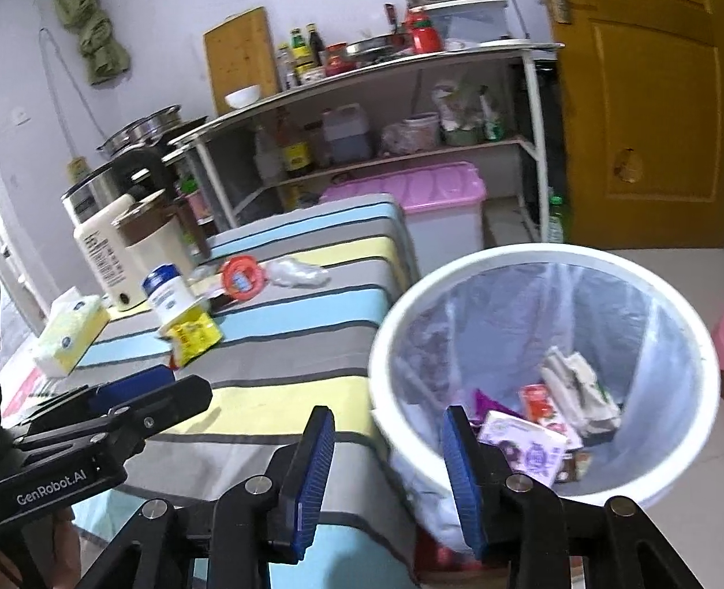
camera to the point at column 98, row 487 distance pls
Reply in plain English. The camera is 87 mm from the point at column 98, row 487.
Not the pixel distance, the real one: how far is the point at column 547, row 399 from the point at column 313, row 41? Reply in plain English. They're about 1377 mm apart.
which of the point at column 145, row 330 and the point at column 313, row 41 does the camera see from farther away
Reply in plain English. the point at column 313, row 41
Give an estimate of the distance between the point at column 98, row 487 and the point at column 145, row 330. Reply in plain English. ~363 mm
